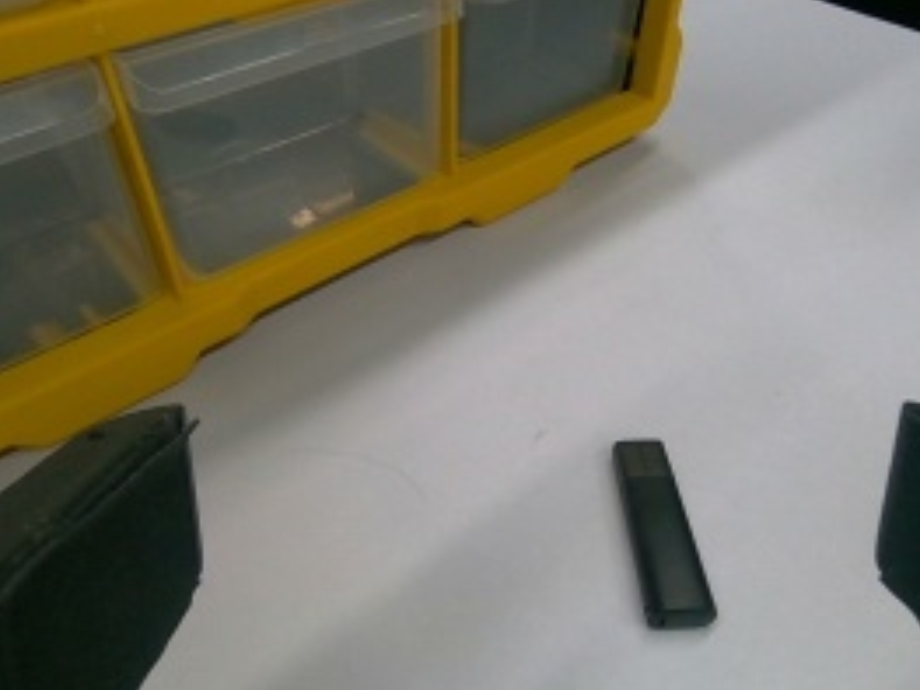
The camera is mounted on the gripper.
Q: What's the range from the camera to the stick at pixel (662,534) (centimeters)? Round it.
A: 21
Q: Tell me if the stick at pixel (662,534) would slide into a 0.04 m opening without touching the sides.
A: yes
